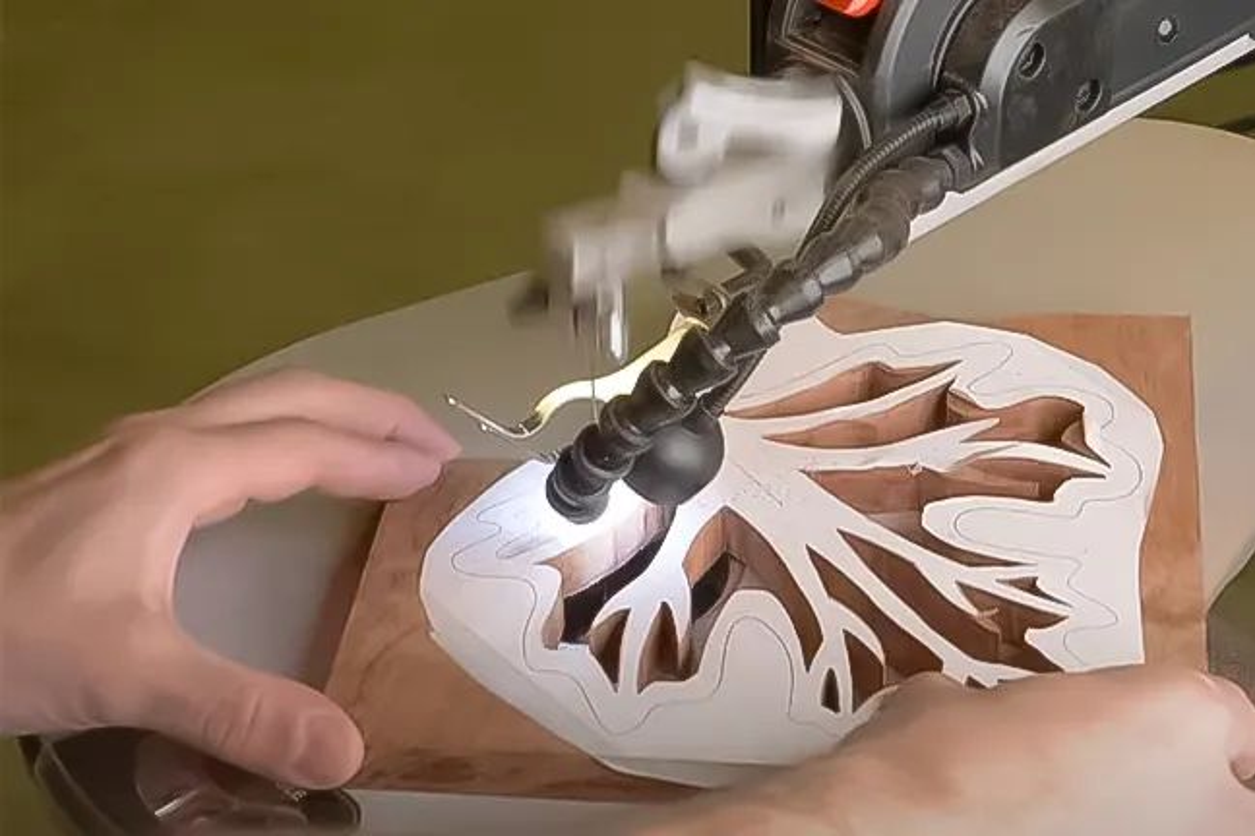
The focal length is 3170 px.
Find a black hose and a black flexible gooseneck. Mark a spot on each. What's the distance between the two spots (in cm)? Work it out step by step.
Black hose: at (847, 190), depth ≈ 104.8 cm
Black flexible gooseneck: at (754, 322), depth ≈ 104.1 cm
Difference in the image plane ≈ 5.4 cm
Depth difference = 104.8 - 104.1 = 0.7 cm
Total distance = sqrt(difference in the image plane^2 + depth difference^2) = sqrt(5.4^2 + 0.7^2) = 5.4 cm
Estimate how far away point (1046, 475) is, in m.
1.205
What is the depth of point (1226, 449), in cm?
123.8
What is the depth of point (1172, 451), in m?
1.204
